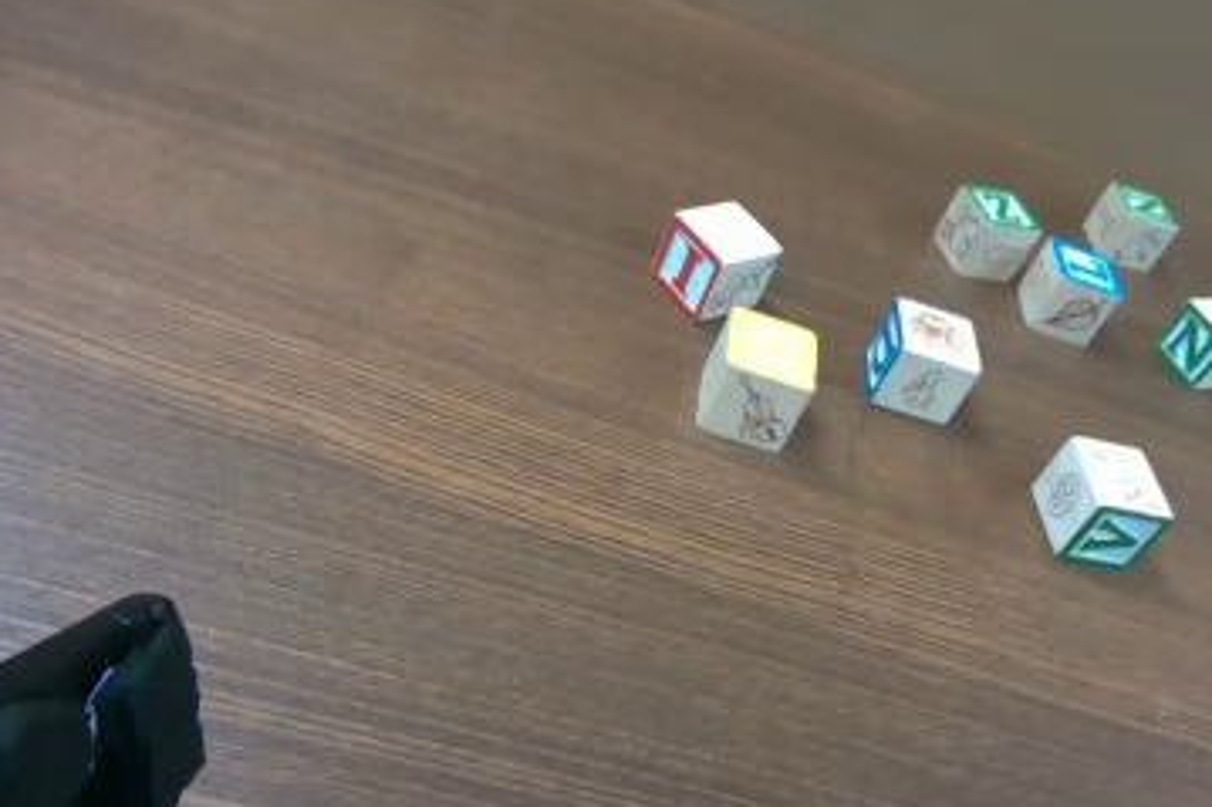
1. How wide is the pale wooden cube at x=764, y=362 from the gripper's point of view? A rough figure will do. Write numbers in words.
Three centimetres
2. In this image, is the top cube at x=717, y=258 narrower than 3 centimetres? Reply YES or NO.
NO
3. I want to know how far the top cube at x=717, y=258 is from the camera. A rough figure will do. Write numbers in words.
Thirty-eight centimetres
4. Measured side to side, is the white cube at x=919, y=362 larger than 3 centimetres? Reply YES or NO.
YES
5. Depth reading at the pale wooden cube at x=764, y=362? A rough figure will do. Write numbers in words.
Thirty-four centimetres
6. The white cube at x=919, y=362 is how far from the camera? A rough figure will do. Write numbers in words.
Thirty-eight centimetres
